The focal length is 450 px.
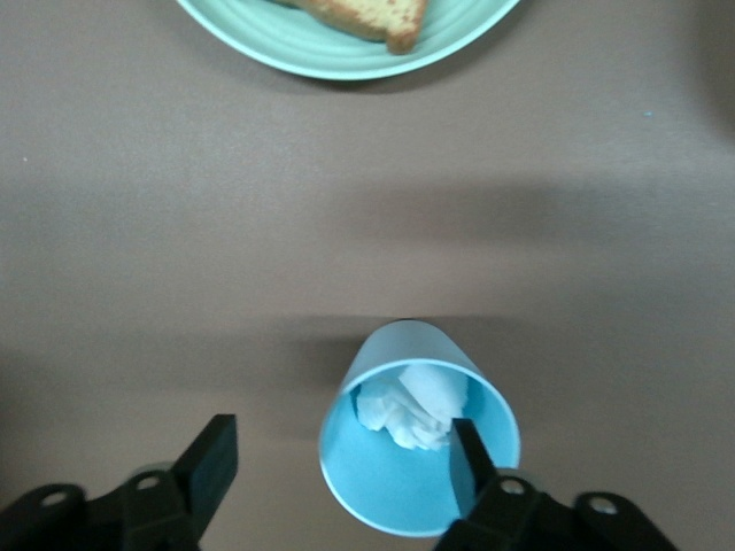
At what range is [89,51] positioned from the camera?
0.220 meters

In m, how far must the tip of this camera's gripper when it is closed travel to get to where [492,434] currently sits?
0.066

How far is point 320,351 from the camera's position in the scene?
0.251m

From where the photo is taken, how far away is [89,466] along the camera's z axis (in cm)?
27.1

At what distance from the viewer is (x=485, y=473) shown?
0.118 metres

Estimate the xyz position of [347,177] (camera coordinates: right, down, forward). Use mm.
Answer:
(-12, -53, 230)

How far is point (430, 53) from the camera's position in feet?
0.639

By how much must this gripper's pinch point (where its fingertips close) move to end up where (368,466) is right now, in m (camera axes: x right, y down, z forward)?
(0.009, 0.024, 0.041)

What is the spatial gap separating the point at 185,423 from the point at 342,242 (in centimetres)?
14.4

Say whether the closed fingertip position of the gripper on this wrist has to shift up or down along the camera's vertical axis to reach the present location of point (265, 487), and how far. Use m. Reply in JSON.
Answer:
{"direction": "down", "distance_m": 0.064}

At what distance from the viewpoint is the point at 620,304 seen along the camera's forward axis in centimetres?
24.0

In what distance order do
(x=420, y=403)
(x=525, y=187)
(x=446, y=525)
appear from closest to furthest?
(x=446, y=525) < (x=420, y=403) < (x=525, y=187)

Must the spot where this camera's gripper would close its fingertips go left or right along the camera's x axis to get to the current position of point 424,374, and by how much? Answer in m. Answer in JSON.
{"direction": "right", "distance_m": 0.035}

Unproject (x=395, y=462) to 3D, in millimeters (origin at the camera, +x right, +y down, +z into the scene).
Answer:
(12, 88, 214)

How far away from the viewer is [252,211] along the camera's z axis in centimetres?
23.5

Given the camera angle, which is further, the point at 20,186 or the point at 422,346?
the point at 20,186

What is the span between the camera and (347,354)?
251mm

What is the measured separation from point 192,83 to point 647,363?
285 millimetres

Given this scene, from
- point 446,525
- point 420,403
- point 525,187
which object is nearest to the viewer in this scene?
point 446,525

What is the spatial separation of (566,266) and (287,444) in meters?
0.188

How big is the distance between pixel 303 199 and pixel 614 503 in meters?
0.186

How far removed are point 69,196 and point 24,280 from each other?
57mm

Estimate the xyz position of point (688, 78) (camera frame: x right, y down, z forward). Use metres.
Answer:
(0.154, -0.098, 0.215)

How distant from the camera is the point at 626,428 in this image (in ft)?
0.836

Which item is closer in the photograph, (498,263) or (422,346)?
(422,346)

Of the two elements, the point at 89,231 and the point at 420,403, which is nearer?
the point at 420,403

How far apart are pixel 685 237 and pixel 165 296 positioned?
28.1 cm
